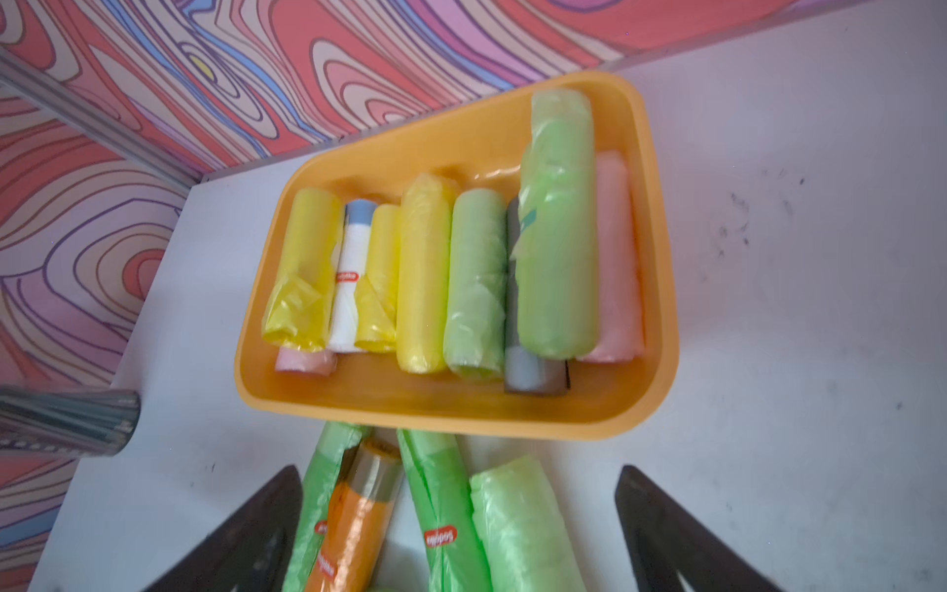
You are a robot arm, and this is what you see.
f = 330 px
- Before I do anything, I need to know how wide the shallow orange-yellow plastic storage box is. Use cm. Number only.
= 25.1
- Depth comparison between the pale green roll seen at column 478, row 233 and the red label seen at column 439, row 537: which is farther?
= pale green roll
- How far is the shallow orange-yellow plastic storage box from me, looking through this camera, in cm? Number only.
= 32.0
